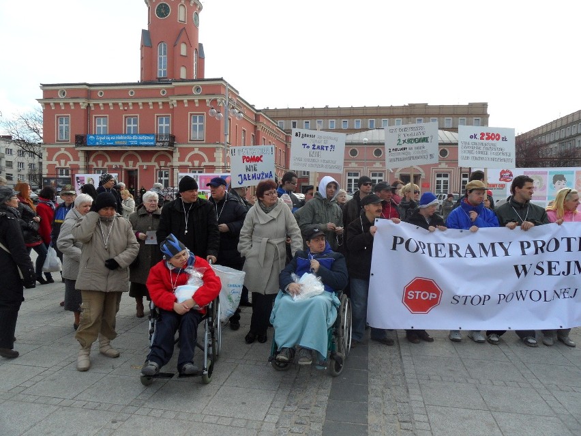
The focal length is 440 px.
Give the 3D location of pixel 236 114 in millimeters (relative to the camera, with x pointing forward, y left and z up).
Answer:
(26422, 3277, 6266)

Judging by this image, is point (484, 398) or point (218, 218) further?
point (218, 218)

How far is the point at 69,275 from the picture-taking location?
18.2 feet

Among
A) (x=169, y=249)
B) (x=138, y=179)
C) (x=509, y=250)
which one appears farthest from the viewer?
(x=138, y=179)

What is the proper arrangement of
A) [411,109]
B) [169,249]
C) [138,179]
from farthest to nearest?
[411,109]
[138,179]
[169,249]

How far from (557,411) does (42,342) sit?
545 cm

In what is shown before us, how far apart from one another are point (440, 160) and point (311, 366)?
1873 inches

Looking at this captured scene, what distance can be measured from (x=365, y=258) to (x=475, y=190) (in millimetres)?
1661

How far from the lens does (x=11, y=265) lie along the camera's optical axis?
15.5 feet

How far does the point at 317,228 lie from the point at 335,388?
1.65m

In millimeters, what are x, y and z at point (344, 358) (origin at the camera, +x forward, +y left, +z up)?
(4414, -541, -1419)

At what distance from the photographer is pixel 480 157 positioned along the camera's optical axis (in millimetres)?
7051

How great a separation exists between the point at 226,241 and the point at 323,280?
6.32 ft

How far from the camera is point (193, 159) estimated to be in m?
37.7

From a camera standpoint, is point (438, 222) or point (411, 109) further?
point (411, 109)

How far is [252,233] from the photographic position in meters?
5.41

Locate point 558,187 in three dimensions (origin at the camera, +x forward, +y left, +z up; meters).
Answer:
(13.62, -8.34, 0.94)

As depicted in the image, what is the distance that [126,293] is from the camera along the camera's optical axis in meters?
8.20

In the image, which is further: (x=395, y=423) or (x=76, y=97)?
(x=76, y=97)

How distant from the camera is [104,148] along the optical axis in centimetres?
3806

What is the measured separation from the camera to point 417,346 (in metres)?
5.28

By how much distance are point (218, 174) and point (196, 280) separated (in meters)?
14.4

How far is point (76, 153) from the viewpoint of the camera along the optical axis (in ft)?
128
